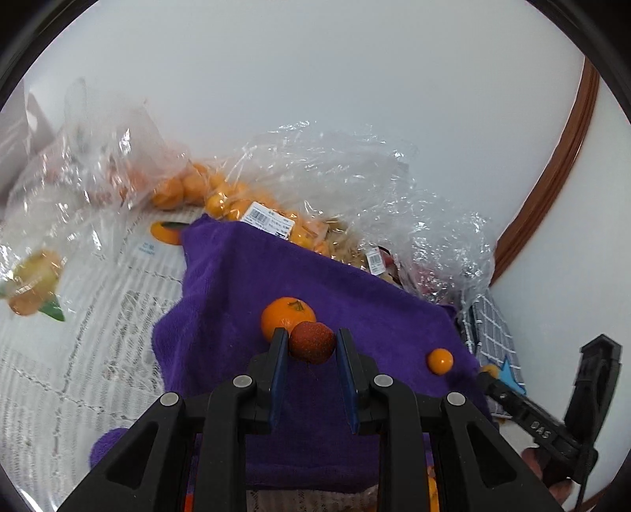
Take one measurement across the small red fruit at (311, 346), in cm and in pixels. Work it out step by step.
Real size ~ 2.1 cm
Edge pixels: (307, 362), (318, 322)
Size in pixels = sqrt((318 - 307)**2 + (362 - 322)**2) = 41 px
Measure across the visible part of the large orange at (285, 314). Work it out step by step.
Real size ~ 3.9 cm
Edge pixels: (261, 327), (307, 304)
Size in pixels = sqrt((307 - 261)**2 + (327 - 304)**2) = 51 px
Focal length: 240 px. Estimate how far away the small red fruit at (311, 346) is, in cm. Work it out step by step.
Depth = focal length * real size / size in pixels = 240 * 2.1 / 41 = 12.3 cm
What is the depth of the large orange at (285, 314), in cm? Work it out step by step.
Depth = focal length * real size / size in pixels = 240 * 3.9 / 51 = 18.4 cm
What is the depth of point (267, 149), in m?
0.280
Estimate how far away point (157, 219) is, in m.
0.217
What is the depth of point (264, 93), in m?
0.265
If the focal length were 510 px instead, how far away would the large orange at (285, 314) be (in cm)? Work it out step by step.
Depth = focal length * real size / size in pixels = 510 * 3.9 / 51 = 39.0 cm
